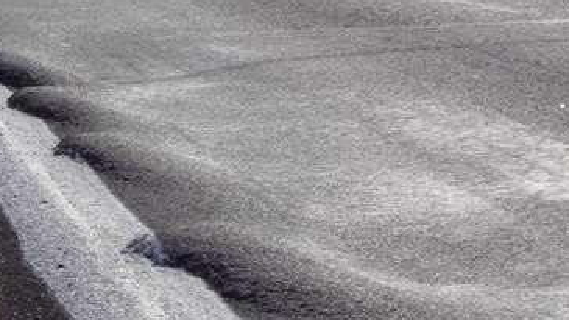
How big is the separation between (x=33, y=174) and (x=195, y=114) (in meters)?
1.35

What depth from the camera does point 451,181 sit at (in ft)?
19.3

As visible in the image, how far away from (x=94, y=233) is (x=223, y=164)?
1.13 meters

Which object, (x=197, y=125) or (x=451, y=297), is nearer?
(x=451, y=297)

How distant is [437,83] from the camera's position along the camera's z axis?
25.8 ft

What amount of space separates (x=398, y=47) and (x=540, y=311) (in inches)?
190

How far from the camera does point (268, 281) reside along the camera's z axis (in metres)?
4.62

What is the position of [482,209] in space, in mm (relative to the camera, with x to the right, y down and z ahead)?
(657, 165, 5459)

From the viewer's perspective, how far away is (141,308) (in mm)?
4429

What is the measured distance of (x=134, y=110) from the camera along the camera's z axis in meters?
7.38

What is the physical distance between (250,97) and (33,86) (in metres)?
1.10

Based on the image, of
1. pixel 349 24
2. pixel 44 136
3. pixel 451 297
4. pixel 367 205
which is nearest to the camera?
pixel 451 297

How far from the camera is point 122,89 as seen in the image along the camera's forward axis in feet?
26.1

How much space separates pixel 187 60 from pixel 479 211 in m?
3.69

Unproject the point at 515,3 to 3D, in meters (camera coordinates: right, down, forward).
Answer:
(1.54, -1.04, 10.94)

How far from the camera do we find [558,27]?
9.66 metres

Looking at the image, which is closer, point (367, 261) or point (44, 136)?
point (367, 261)

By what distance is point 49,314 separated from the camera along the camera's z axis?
4406 millimetres

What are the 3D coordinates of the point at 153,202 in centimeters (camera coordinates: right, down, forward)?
(-45, 14, 561)

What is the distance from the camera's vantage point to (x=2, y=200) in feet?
18.7

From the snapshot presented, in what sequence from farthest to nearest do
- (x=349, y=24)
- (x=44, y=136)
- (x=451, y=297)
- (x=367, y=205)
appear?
(x=349, y=24) > (x=44, y=136) > (x=367, y=205) > (x=451, y=297)

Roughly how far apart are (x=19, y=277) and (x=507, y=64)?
161 inches
